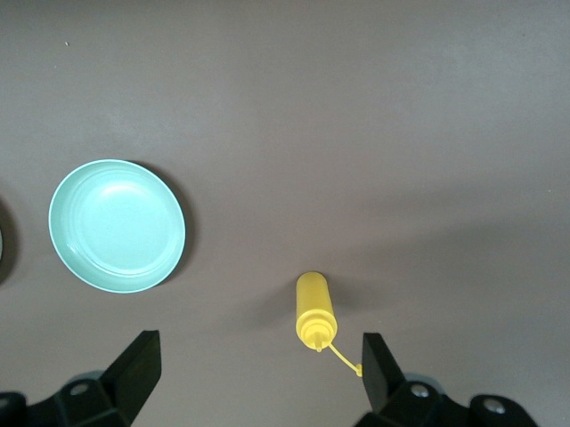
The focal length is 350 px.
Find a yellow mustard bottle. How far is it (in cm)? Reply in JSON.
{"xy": [315, 310], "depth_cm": 40.5}
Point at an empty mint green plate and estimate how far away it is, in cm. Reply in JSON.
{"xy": [117, 224], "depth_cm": 51.4}
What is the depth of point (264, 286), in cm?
53.4
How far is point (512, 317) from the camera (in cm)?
53.5
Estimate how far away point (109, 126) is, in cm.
49.2
